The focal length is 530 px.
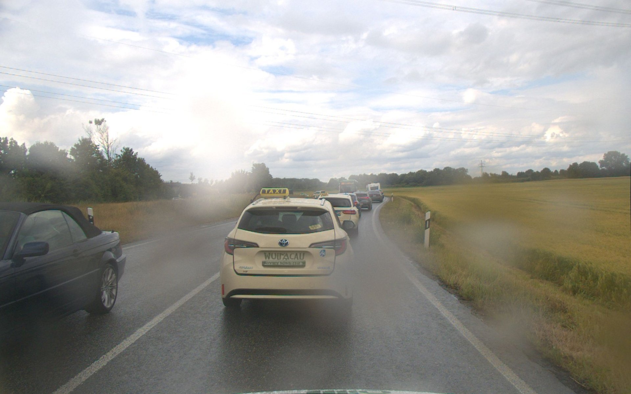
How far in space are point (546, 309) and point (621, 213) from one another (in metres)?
32.1

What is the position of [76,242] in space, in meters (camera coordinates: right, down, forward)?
(-2.67, 0.51, 5.79)

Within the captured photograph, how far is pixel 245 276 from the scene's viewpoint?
616cm

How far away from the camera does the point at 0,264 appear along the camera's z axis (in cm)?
471

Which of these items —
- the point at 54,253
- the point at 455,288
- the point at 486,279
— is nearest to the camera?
the point at 54,253

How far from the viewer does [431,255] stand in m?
11.7

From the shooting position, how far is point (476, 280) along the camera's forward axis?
27.7 feet

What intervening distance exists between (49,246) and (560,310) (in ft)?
20.5

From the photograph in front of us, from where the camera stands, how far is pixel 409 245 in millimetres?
14752

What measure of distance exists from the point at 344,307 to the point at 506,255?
13.8 meters

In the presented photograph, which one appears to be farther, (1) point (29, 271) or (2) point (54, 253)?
(2) point (54, 253)

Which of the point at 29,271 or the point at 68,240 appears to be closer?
the point at 29,271

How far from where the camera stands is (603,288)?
11593 mm

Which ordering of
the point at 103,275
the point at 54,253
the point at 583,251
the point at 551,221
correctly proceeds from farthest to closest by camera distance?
the point at 551,221
the point at 583,251
the point at 103,275
the point at 54,253

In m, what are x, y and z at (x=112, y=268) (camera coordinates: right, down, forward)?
(-2.64, 0.90, 6.74)

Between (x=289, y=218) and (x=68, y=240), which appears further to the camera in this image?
(x=289, y=218)

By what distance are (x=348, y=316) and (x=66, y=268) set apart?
3.22 meters

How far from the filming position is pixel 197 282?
9.32m

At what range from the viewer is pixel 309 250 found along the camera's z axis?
616 cm

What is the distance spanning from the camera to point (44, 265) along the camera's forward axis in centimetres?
518

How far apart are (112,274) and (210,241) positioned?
10.2m

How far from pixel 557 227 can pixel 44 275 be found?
25195 mm

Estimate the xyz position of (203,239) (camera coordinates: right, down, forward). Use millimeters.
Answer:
(-3863, 1430, 17462)
